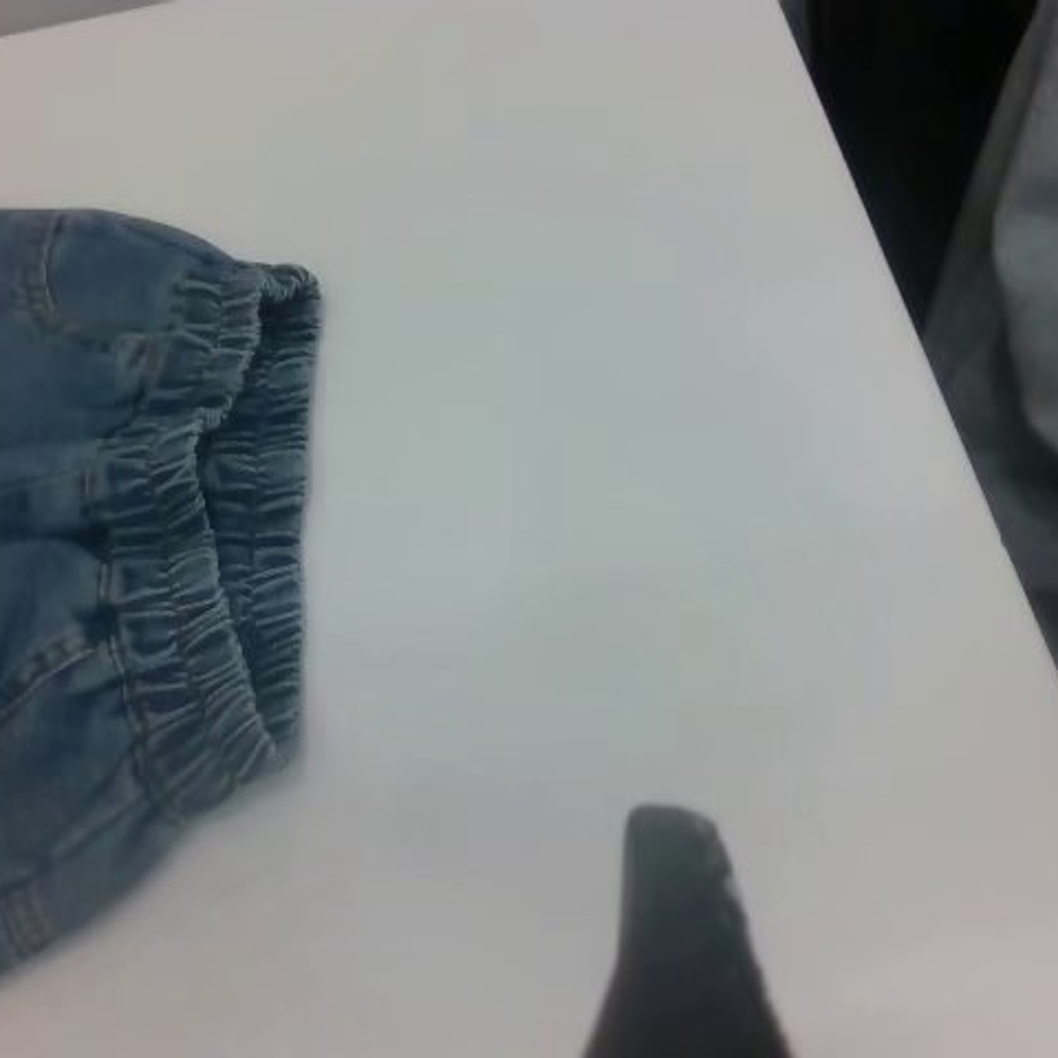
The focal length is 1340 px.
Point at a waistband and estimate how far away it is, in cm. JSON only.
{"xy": [214, 552], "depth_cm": 47.3}
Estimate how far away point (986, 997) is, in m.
0.375
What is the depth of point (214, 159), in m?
0.603
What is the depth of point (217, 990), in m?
0.419
